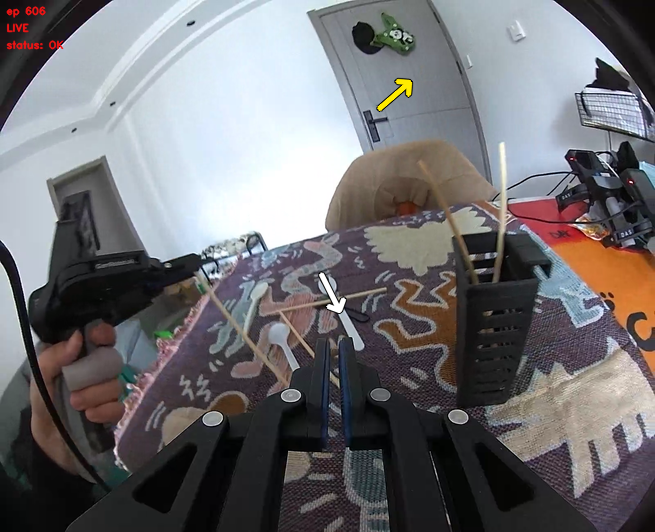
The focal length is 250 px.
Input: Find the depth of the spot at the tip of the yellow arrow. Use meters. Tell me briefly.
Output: Estimated at 1.199 m.
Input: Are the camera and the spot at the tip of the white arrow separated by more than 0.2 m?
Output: yes
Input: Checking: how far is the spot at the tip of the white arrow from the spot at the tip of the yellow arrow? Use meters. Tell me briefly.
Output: About 1.659 m.
